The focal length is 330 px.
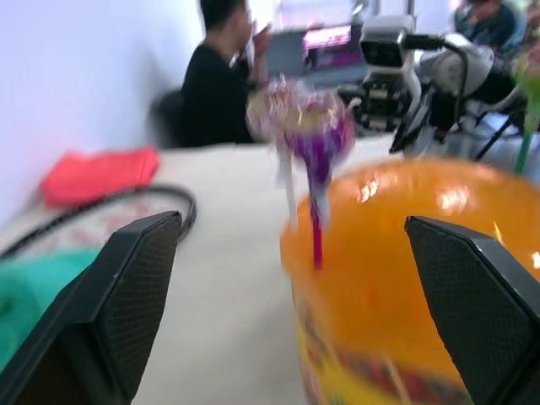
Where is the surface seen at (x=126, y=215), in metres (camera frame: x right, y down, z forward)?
(-0.256, 0.022, 0.592)

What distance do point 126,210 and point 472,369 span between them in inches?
24.39

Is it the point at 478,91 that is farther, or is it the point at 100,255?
the point at 478,91

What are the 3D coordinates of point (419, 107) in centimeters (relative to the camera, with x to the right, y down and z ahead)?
(17.6, -11.3, 38.7)

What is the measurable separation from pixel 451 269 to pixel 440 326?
1.5cm

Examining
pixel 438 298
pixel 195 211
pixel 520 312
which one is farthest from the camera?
pixel 195 211

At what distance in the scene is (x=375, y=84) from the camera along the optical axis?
1.258 feet

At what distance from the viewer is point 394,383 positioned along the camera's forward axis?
0.411 feet

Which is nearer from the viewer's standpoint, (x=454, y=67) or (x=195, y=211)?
(x=454, y=67)

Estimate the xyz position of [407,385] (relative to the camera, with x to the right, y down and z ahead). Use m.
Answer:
(0.052, 0.068, 0.123)

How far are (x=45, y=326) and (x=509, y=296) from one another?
8.3cm

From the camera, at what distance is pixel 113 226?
562mm

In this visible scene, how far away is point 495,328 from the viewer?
0.064 metres

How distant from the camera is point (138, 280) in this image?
0.229 ft

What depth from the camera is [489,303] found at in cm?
6.6

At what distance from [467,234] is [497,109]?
0.419 m

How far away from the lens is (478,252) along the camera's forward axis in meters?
0.071

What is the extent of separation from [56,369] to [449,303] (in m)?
0.082

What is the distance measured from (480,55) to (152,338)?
1.470 feet

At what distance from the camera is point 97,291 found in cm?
6.1

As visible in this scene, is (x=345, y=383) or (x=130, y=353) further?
(x=345, y=383)

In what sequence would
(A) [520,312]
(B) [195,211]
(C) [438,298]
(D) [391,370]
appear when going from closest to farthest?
(A) [520,312] → (C) [438,298] → (D) [391,370] → (B) [195,211]

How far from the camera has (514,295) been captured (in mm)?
61
